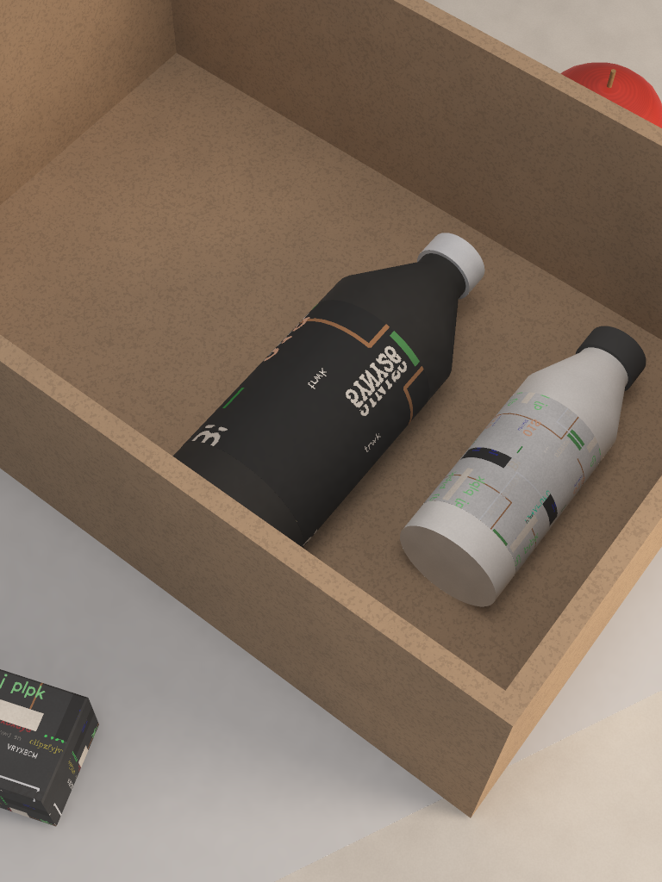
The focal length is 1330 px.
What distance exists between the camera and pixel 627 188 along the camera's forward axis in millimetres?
598

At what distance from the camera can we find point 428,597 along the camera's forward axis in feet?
1.927

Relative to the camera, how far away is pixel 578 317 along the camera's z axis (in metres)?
0.665

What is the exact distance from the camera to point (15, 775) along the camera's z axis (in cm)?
51.1

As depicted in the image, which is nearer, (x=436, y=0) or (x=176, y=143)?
(x=176, y=143)

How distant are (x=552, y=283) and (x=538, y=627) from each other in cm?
18.7

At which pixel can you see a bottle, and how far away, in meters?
[523, 470], 0.564 meters

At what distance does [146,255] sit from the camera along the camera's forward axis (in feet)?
2.222

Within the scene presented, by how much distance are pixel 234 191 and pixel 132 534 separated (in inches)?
8.79

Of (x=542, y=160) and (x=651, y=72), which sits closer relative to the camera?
(x=542, y=160)

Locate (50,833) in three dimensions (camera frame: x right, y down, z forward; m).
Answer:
(-0.113, 0.158, 0.536)

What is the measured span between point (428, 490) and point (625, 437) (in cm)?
9.9

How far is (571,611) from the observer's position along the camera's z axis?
18.09 inches

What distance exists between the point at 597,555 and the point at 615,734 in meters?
0.081

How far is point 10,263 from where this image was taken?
2.206ft

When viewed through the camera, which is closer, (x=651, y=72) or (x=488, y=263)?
(x=488, y=263)

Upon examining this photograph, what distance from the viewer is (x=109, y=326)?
65.5 centimetres

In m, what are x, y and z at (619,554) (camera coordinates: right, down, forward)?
(0.102, 0.040, 0.471)
